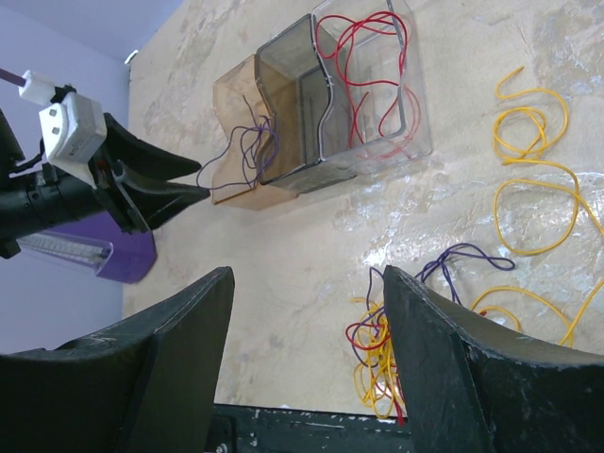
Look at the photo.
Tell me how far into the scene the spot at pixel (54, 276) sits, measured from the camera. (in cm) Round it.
67 centimeters
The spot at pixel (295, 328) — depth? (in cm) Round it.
41 centimeters
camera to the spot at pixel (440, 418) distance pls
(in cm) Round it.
9 centimeters
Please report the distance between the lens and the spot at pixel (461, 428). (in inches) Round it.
3 inches
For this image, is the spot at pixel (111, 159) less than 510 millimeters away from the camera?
yes
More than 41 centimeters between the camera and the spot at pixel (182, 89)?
yes
